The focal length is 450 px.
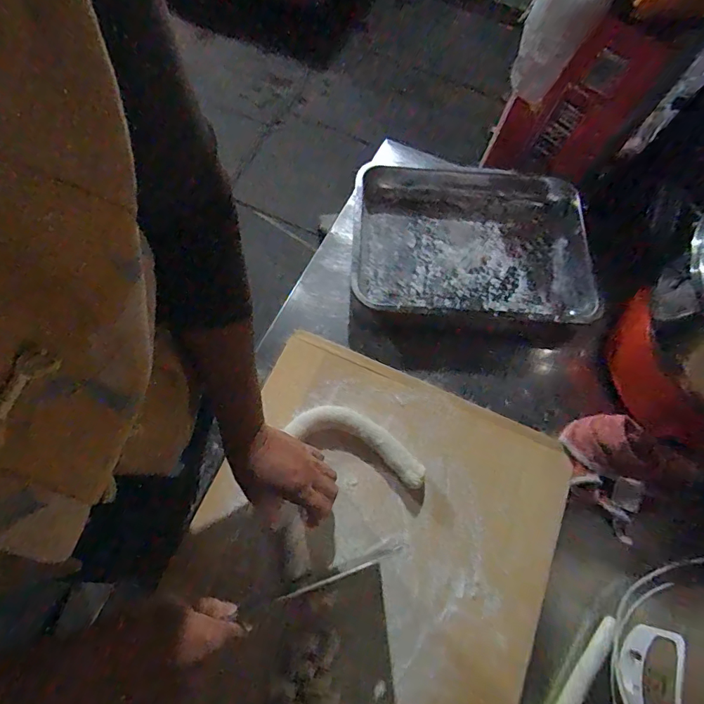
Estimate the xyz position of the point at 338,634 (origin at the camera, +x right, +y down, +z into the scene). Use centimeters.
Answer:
(-1.5, 29.5, 47.2)

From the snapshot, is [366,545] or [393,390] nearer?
[366,545]

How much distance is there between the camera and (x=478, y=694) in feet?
1.540

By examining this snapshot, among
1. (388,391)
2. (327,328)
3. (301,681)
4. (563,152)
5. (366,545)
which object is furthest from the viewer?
(563,152)

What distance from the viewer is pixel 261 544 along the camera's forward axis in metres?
0.512

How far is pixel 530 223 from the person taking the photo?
707mm

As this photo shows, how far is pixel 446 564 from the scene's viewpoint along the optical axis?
0.515 metres

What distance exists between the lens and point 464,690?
18.64 inches

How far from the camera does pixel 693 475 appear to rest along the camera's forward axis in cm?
51.9

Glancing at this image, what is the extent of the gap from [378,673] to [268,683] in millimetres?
113

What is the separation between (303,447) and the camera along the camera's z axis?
0.505 metres

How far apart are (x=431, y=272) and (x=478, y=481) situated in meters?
0.305

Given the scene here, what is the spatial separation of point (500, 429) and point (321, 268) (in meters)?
0.343

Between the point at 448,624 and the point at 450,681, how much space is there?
5.1 centimetres

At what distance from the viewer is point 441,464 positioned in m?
0.558

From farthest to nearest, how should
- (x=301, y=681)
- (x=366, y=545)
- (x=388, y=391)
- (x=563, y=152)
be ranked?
(x=563, y=152)
(x=388, y=391)
(x=366, y=545)
(x=301, y=681)

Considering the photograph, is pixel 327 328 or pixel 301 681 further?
pixel 327 328

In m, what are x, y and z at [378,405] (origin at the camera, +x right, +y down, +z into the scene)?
(0.033, 0.068, 0.579)

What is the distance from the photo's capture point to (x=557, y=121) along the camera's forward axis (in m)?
0.708

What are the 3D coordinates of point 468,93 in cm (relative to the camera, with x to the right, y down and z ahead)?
(18.9, -42.3, 74.0)

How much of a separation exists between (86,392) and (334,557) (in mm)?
399

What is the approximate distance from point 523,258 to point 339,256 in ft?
0.916

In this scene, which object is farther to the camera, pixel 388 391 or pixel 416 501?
pixel 388 391
